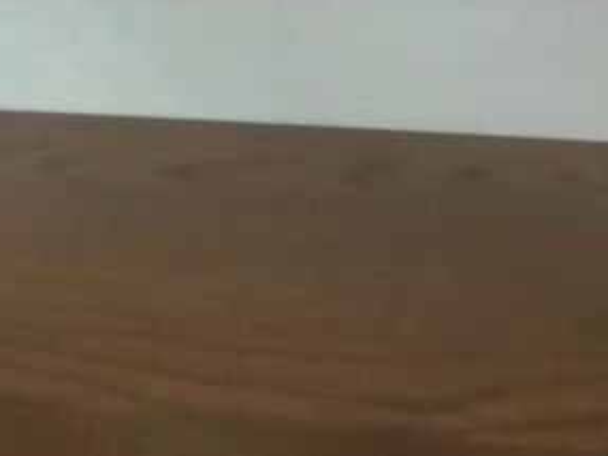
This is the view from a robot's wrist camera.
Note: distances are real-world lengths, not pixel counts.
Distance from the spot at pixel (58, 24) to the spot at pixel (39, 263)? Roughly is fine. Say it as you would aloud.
Twenty-six centimetres

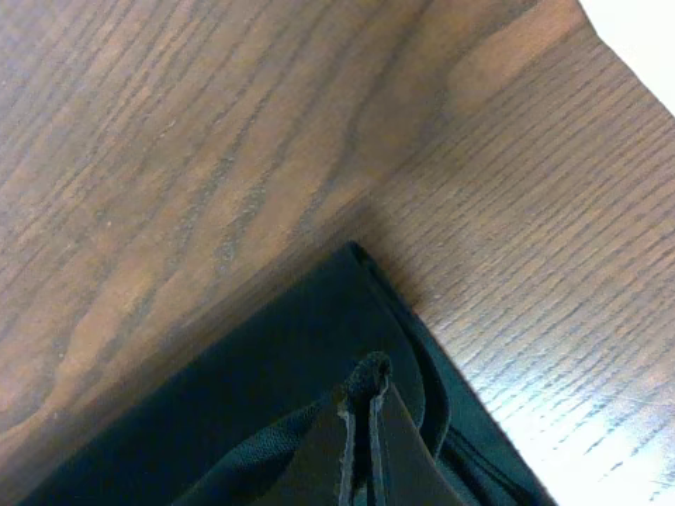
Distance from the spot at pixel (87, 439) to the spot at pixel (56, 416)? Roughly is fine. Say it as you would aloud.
Two centimetres

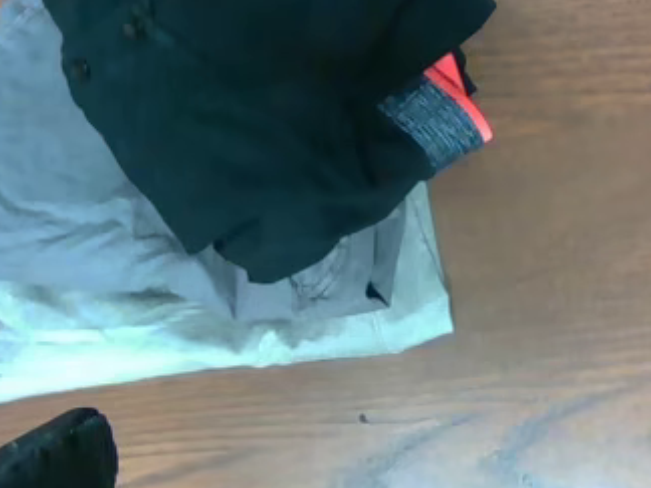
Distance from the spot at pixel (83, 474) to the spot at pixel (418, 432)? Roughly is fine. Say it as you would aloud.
Thirty-six centimetres

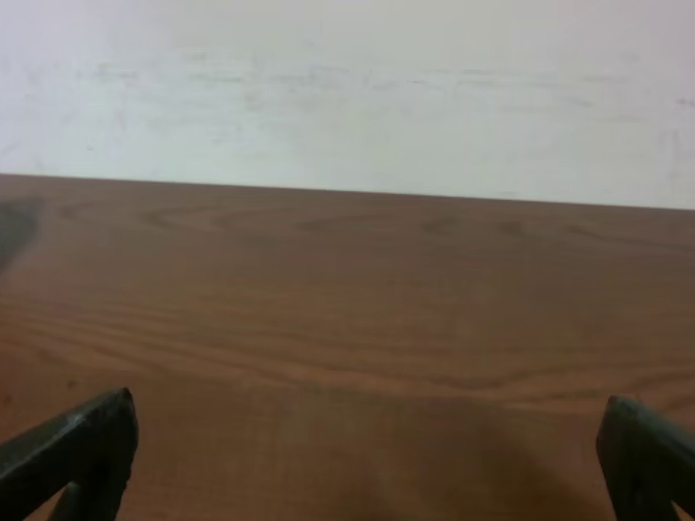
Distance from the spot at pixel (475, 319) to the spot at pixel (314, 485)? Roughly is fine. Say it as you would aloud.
Nineteen centimetres

